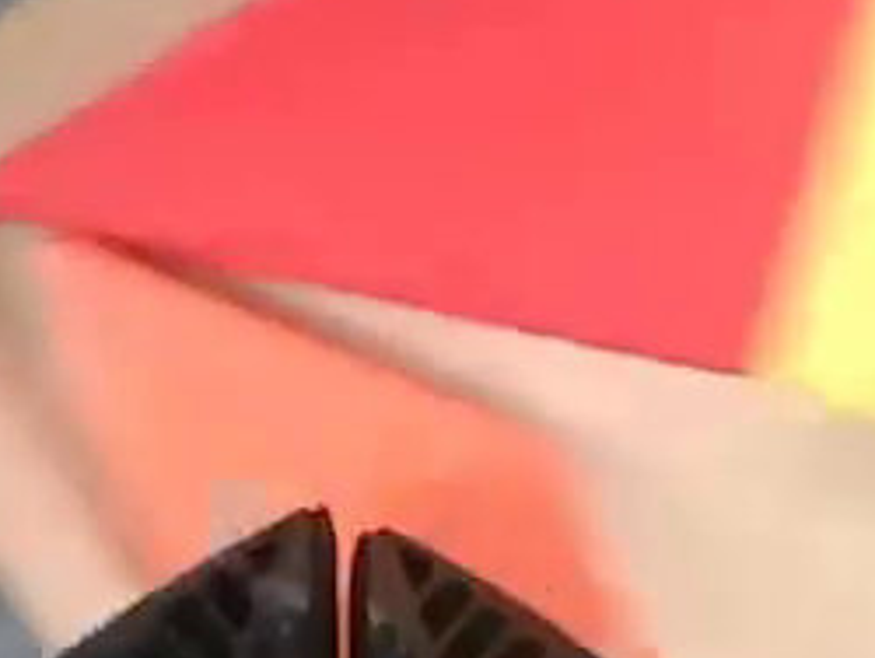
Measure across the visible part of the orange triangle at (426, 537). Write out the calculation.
Physical size: about 5.5 cm
Opposite edges: (61, 385), (632, 624)
Size in the image = sqrt((632 - 61)^2 + (624 - 385)^2) = 619 px
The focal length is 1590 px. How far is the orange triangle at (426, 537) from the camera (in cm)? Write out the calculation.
Distance from the camera = focal length * physical size / size in the image = 1590 * 5.5 / 619 = 14.1 cm
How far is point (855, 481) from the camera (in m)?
0.141
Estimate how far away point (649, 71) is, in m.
0.128
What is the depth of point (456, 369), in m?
0.139
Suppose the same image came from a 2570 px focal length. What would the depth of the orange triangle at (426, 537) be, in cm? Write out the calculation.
Distance from the camera = focal length * physical size / size in the image = 2570 * 5.5 / 619 = 22.8 cm
